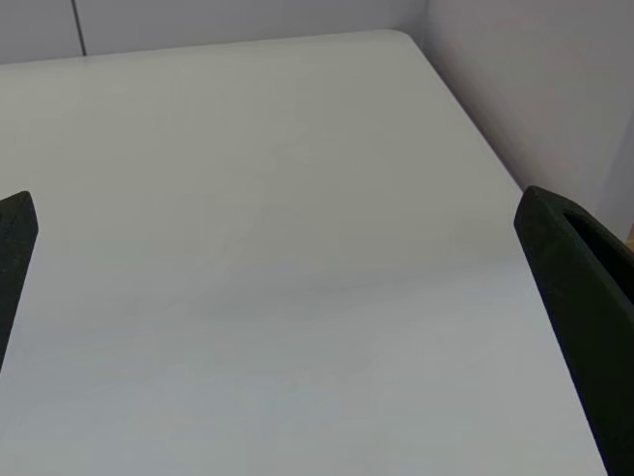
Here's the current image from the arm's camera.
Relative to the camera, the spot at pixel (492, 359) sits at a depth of 13.7 in.
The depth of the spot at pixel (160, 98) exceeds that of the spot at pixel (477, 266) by 7.0 in.
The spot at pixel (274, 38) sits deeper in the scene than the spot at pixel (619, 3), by 13.3 in.
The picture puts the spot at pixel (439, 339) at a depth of 14.1 in.
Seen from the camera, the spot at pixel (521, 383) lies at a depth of 13.2 in.
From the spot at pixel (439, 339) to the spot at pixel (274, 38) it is 18.0 in.
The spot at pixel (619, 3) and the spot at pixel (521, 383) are 8.3 in apart.
